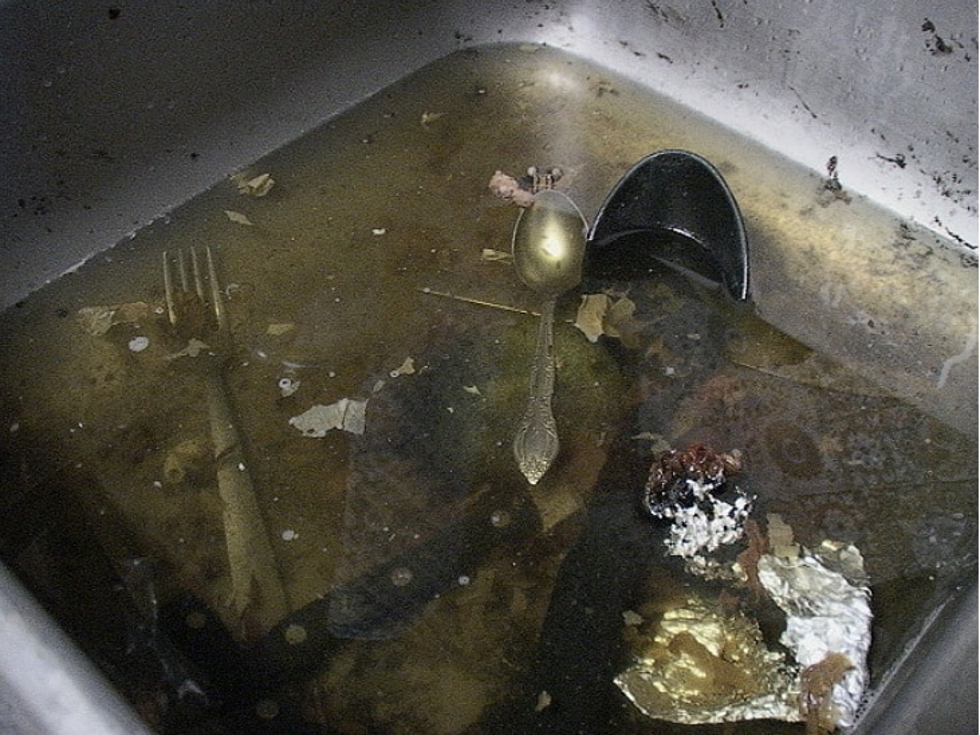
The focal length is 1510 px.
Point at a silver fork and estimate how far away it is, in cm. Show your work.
Location: (225, 443)
Endpoints: (185, 252), (266, 631)
Size in pixels = sqrt((266 - 185)^2 + (631 - 252)^2) = 388 px
Real size ≈ 17.6 cm
Depth = focal length * real size / size in pixels = 1510 * 17.6 / 388 = 68.5 cm
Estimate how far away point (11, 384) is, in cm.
73.3
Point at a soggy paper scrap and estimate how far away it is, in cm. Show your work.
Location: (331, 419)
Endpoints: (290, 424), (365, 411)
Size in pixels = sqrt((365 - 290)^2 + (424 - 411)^2) = 76 px
Real size ≈ 3.6 cm
Depth = focal length * real size / size in pixels = 1510 * 3.6 / 76 = 71.5 cm
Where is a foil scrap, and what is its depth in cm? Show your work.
Location: (825, 616)
Endpoints: (806, 554), (853, 723)
Size in pixels = sqrt((853 - 806)^2 + (723 - 554)^2) = 175 px
Real size ≈ 7.4 cm
Depth = focal length * real size / size in pixels = 1510 * 7.4 / 175 = 63.9 cm
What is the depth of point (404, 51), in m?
0.861
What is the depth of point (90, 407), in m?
0.721
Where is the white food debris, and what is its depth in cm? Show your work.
Location: (705, 522)
Endpoints: (665, 543), (751, 499)
Size in pixels = sqrt((751 - 665)^2 + (543 - 499)^2) = 97 px
Real size ≈ 4.3 cm
Depth = focal length * real size / size in pixels = 1510 * 4.3 / 97 = 66.9 cm
